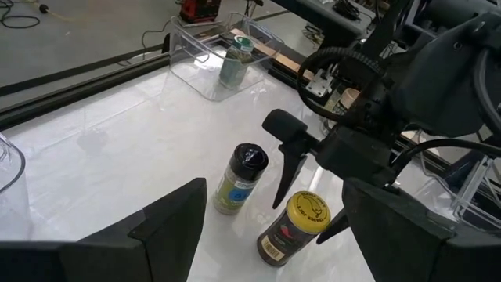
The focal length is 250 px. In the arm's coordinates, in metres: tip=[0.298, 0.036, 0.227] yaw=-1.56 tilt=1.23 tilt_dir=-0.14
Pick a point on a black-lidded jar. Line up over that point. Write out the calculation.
Black-lidded jar: pixel (239, 179)
Going straight down, the gripper lands: below the image
Error right in the image ~ 0.031 m
Error up in the image ~ 0.133 m
Image right, in the arm's axes = (cos(yaw), sin(yaw)) = (cos(-1.56), sin(-1.56)) = (0.011, -1.000)
Image up, in the arm's axes = (-sin(yaw), cos(yaw)) = (1.000, 0.011)
Move = error right * image right + error up * image up = 0.031 * (0.011, -1.000) + 0.133 * (1.000, 0.011) = (0.133, -0.030) m
New position = tip + move = (0.298, 0.036) + (0.133, -0.030) = (0.431, 0.006) m
Distance to move = sqrt(0.133**2 + (-0.030)**2) = 0.136 m
Lined up before the move (within 0.02 m)? 0.136 >= 0.02, so no
